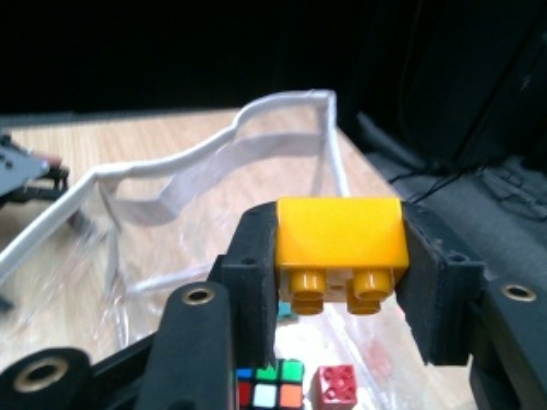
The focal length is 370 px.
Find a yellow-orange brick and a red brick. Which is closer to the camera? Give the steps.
Yellow-orange brick: pixel (341, 233), depth ≈ 8.9 cm
Red brick: pixel (335, 386), depth ≈ 31.1 cm
Comparison: 8.9 < 31.1
Closer to the camera: yellow-orange brick
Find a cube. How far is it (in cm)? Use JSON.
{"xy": [269, 383], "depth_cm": 26.5}
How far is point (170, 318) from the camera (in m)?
0.061
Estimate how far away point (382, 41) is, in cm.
149.5
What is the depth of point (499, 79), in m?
1.336
